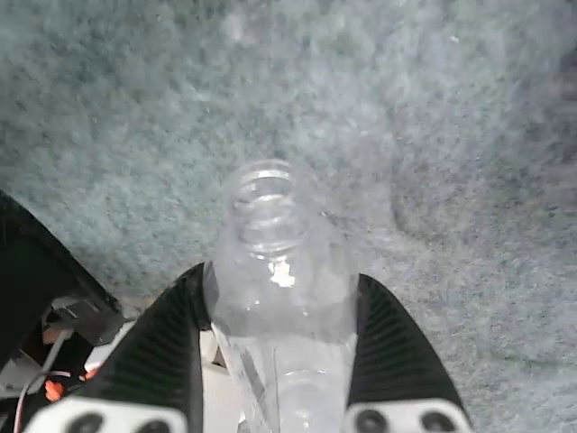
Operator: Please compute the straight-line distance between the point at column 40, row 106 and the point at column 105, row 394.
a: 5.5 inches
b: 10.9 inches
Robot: a
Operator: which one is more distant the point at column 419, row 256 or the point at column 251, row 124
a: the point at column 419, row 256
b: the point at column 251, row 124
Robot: a
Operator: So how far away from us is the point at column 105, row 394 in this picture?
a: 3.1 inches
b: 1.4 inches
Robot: a
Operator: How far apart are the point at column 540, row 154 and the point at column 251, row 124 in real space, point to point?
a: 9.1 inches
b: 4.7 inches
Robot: b
